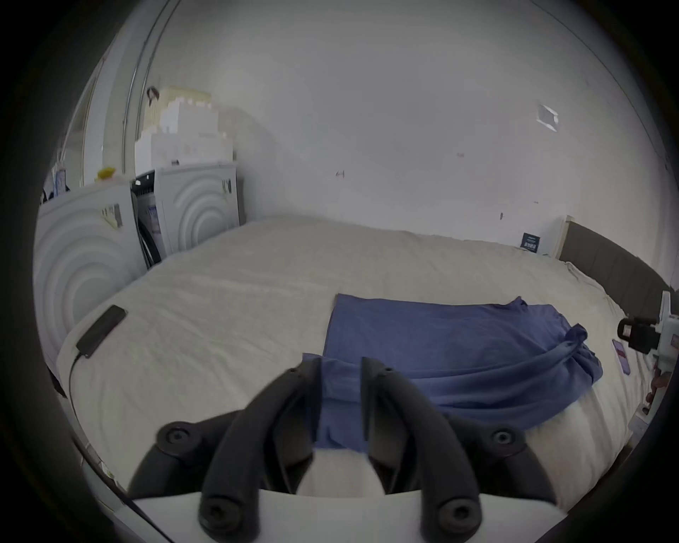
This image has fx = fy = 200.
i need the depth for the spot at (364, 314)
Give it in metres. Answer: 0.374 meters
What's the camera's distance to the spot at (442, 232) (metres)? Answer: 1.035 meters
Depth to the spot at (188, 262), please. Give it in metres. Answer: 0.500 meters
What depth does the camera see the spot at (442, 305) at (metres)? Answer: 0.405 meters
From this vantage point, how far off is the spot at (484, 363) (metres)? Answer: 0.257 meters
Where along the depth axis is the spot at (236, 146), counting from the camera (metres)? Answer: 1.002 meters
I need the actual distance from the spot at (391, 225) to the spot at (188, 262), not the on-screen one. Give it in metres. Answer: 0.972 meters
